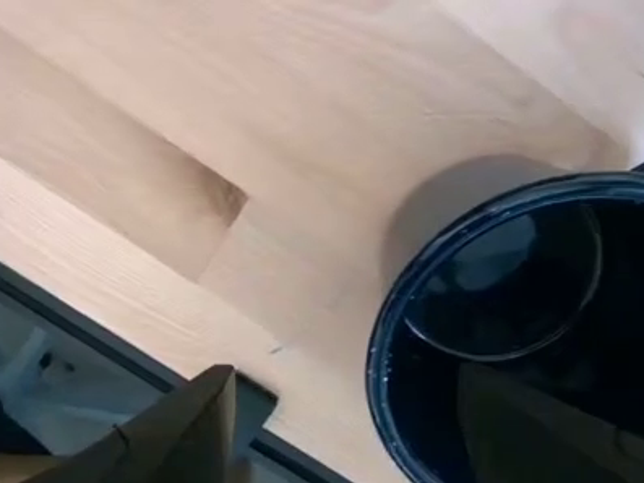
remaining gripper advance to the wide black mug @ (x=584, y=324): 9.2 cm
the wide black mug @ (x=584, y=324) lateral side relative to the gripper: right
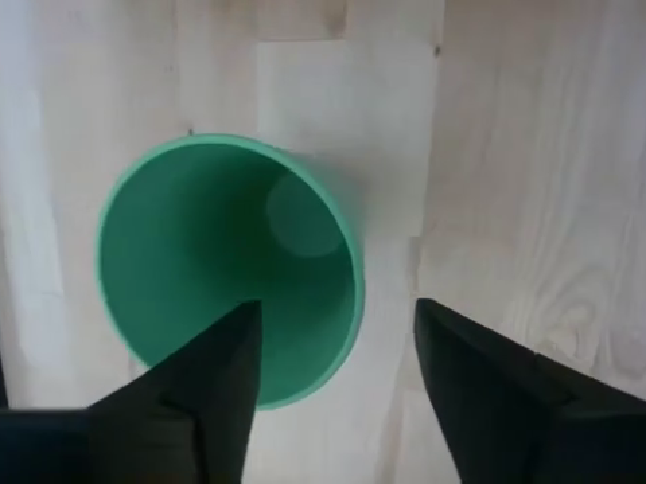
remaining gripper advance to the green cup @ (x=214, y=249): 7.6 cm
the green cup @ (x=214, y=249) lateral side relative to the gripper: left
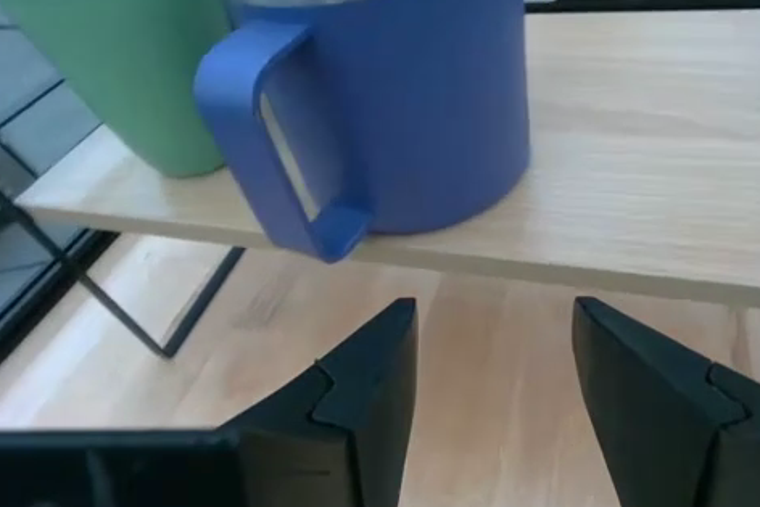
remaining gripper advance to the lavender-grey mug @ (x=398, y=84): 6.5 cm
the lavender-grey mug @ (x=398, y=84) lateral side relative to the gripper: left
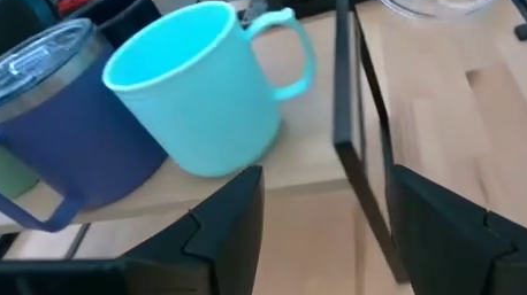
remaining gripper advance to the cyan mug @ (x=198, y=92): 9.2 cm
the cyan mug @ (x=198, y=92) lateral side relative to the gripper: left
